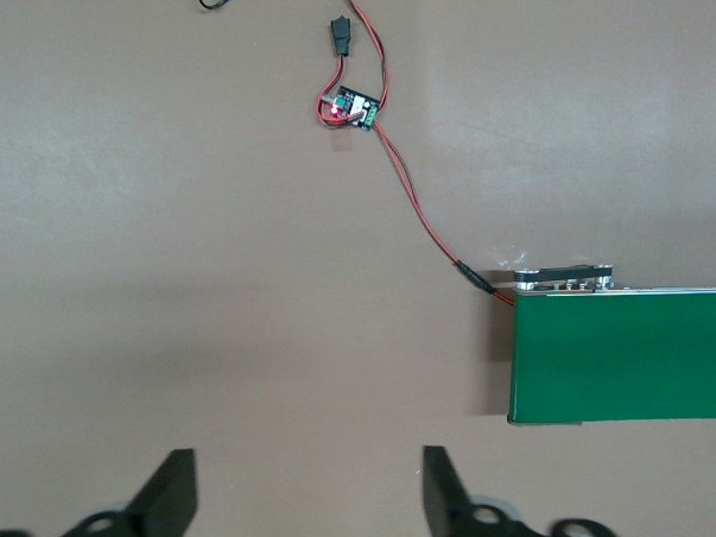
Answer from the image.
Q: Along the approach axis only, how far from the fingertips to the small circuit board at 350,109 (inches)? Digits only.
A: 14.8
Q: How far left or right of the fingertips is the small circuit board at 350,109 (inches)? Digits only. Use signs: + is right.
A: 0.9
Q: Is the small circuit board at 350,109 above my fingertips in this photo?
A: yes
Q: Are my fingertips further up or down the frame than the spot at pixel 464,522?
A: up
